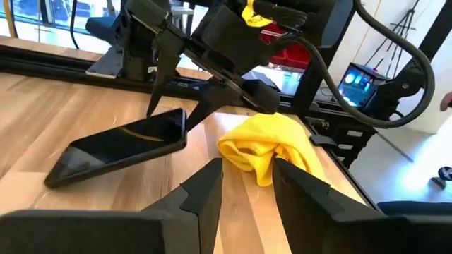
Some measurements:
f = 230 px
the yellow cloth located at x=269, y=135 approach depth from the jaw tips	18.5 cm
fingertips to the black smartphone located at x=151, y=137 along approach axis	12.7 cm
the yellow cloth located at x=269, y=135 lateral side vs the fingertips	Right
the black smartphone L-R distance from jaws	Left 9.2 cm
